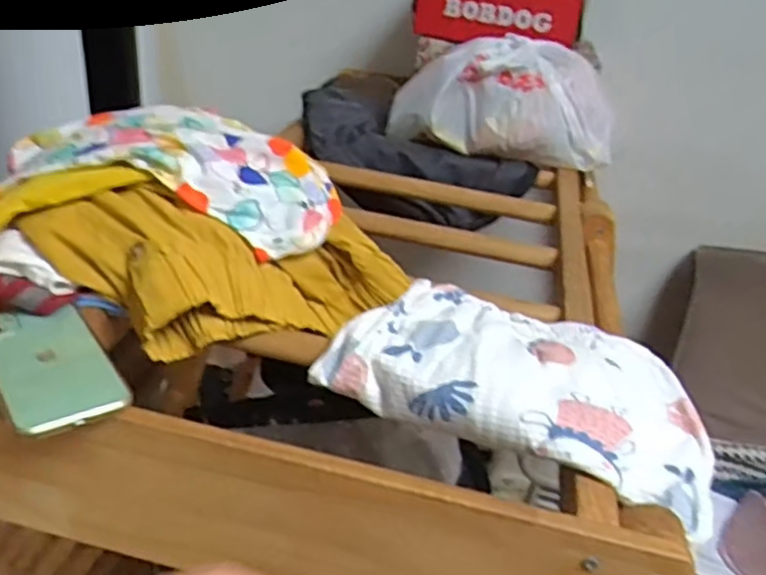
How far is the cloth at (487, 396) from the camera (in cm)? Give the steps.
Edges: (310, 367), (712, 531)
True span ≈ 36.0 cm
Apparent span = √((712 − 310)² + (531 − 367)²) = 434 px
Focal length ≈ 670 px
Distance = focal length × true span ÷ apparent span = 670 × 36.0 ÷ 434 = 55.6 cm
